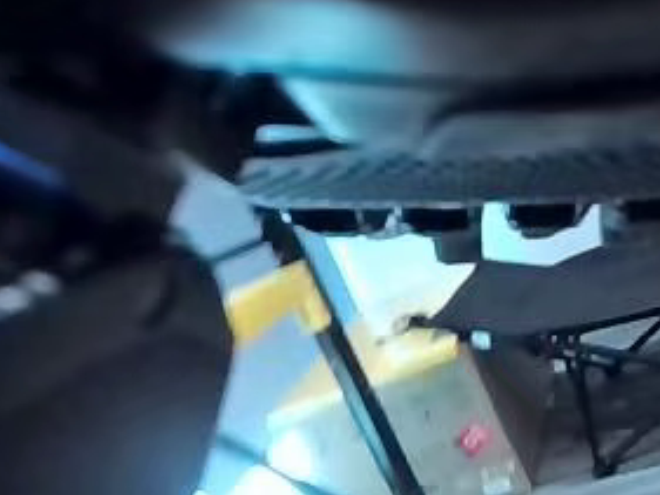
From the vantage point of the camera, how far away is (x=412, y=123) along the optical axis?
0.199 ft

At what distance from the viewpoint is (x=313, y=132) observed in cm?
6.6

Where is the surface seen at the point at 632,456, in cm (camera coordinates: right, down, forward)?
(66.8, 46.0, 144.5)

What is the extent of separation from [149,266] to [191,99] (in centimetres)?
1.3

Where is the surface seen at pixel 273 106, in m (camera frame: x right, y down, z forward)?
(-0.004, -0.011, 0.061)

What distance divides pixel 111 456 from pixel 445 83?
0.123 feet

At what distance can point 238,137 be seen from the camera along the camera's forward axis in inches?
2.56

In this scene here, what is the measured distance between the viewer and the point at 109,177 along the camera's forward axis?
0.185 ft

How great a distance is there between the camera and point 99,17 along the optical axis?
5.4 centimetres

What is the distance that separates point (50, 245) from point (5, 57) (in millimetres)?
14

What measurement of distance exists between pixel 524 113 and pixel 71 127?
0.03 m

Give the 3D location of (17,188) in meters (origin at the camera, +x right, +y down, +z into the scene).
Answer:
(-0.022, -0.004, 0.056)

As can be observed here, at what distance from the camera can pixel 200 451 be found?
62 mm

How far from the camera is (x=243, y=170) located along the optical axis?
7.1 centimetres

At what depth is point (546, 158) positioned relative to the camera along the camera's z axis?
0.07 m

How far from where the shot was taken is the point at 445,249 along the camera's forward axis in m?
0.12
